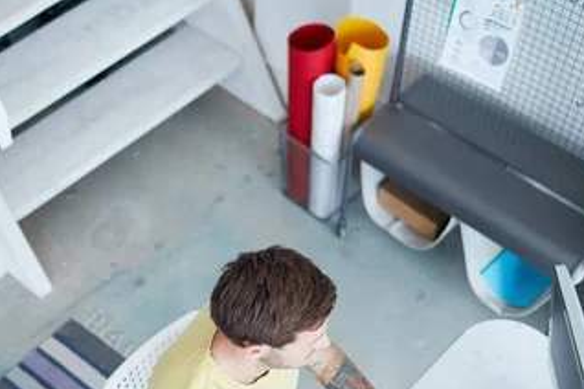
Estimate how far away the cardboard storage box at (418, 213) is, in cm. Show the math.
Opposite edges: (377, 190), (443, 231)
Actual span ~ 25.1 cm
Span in the image = sqrt((443 - 377)**2 + (231 - 190)**2) = 78 px
Focal length ~ 1030 px
Distance from the camera = focal length * actual span / span in the image = 1030 * 25.1 / 78 = 331.4 cm
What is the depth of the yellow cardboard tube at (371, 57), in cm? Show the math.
Opposite edges: (361, 17), (361, 122)
Actual span ~ 32.7 cm
Span in the image = 122 - 17 = 105 px
Distance from the camera = focal length * actual span / span in the image = 1030 * 32.7 / 105 = 320.8 cm
